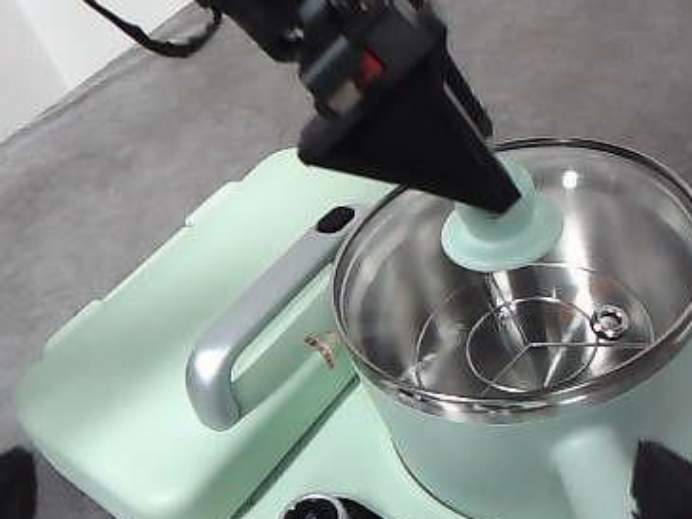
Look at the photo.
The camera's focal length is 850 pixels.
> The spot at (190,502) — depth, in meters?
0.396 m
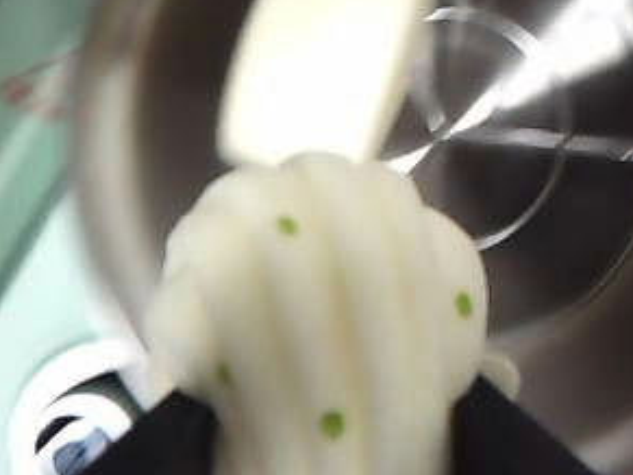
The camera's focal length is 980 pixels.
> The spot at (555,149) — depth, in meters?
0.234 m
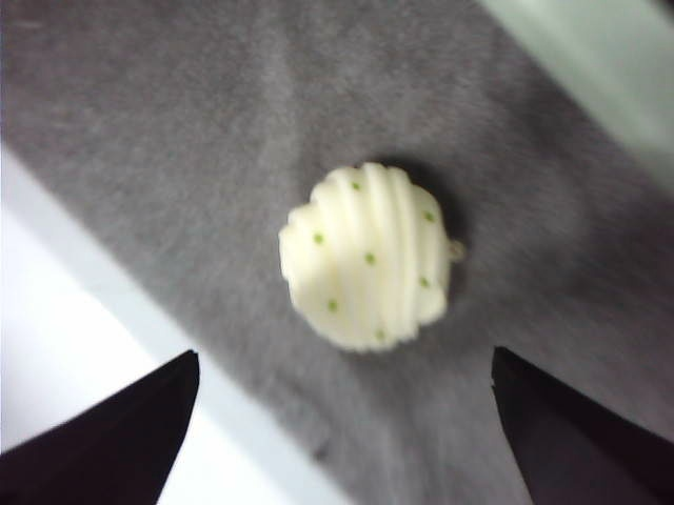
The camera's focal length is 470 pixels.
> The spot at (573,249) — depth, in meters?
0.152 m
